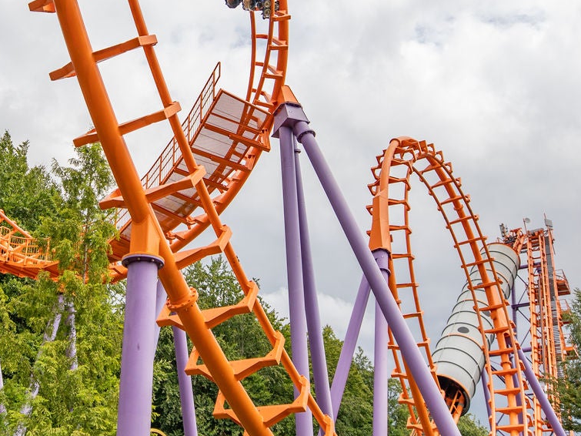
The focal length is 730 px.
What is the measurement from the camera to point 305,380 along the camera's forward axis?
9003 millimetres

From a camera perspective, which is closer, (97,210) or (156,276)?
(156,276)

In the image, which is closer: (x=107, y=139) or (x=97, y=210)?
(x=107, y=139)

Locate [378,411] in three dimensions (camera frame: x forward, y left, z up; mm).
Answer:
(13687, -1350, -3231)

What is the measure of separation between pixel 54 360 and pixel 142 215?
20.4 ft

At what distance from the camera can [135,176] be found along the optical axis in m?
6.22

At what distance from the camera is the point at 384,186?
13712 mm

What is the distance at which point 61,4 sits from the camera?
5801 millimetres

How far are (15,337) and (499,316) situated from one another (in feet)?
29.5

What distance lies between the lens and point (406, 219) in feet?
47.3

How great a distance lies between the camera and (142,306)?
617 centimetres

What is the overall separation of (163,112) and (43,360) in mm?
6424

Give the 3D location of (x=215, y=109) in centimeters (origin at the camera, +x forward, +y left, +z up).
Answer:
(1009, 107, 151)

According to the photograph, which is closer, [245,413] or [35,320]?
[245,413]

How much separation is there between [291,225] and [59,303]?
4.86 metres

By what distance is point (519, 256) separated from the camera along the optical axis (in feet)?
113

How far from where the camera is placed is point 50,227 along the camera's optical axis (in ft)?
43.7

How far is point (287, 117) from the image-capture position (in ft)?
34.7

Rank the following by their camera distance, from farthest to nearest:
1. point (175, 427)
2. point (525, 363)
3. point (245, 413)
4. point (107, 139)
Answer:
point (175, 427) > point (525, 363) > point (245, 413) > point (107, 139)

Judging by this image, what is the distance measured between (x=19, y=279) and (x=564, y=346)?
75.5 ft

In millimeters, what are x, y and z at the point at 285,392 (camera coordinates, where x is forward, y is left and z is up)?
(39650, 642, -8692)

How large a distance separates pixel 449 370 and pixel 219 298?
18255mm

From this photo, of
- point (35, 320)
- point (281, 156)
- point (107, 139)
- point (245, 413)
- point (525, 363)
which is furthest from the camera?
point (525, 363)
